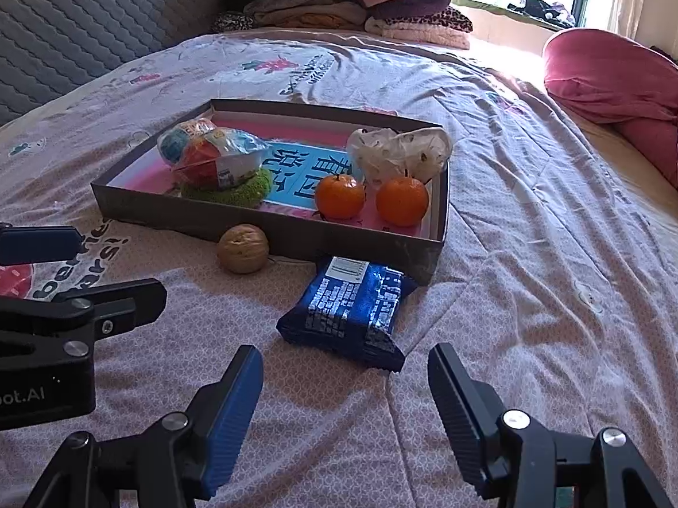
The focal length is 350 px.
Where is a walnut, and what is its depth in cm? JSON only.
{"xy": [242, 248], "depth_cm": 21.5}
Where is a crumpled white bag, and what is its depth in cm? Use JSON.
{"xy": [398, 152], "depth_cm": 26.6}
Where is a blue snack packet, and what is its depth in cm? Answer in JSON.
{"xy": [348, 312], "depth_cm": 18.1}
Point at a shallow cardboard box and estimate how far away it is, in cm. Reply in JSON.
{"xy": [303, 239], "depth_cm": 23.0}
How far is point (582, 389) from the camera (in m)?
0.171
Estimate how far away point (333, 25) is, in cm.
107.8
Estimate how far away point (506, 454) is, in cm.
6.8
